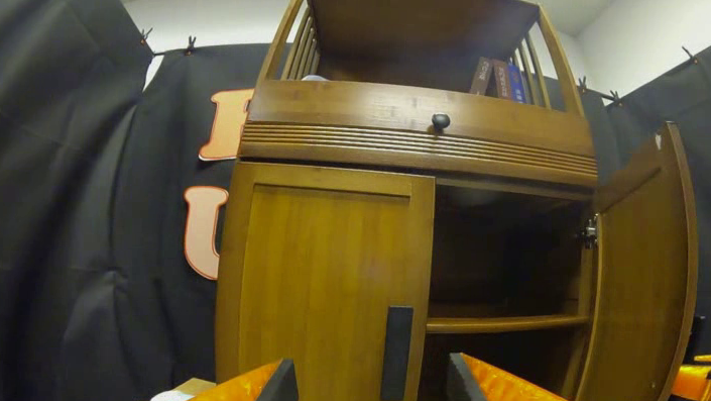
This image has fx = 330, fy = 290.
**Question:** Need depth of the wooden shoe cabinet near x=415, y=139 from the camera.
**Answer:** about 44.6 cm

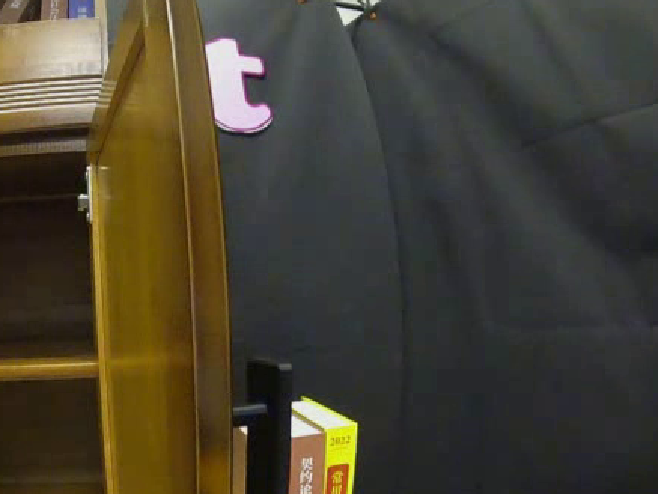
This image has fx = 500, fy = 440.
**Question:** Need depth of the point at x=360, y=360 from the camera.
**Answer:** about 106.2 cm

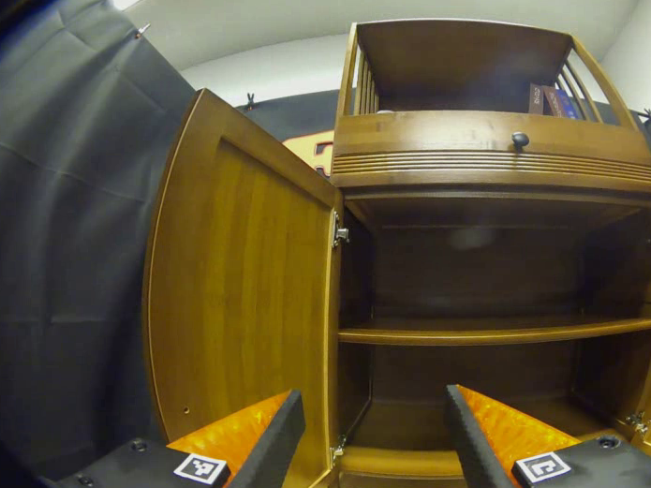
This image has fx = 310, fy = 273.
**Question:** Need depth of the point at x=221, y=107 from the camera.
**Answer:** about 20.2 cm

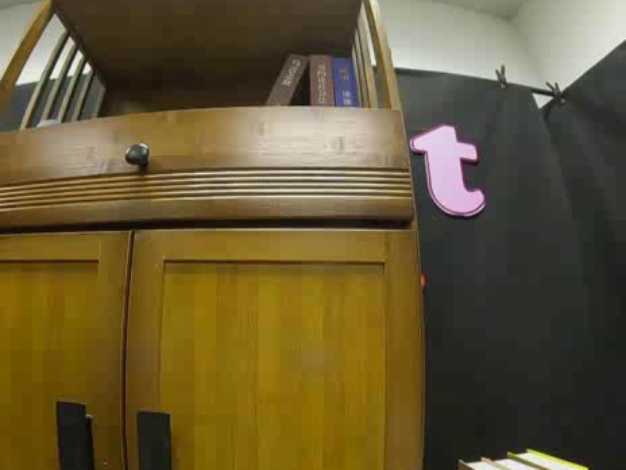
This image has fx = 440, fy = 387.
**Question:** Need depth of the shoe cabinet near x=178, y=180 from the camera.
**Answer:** about 45.6 cm

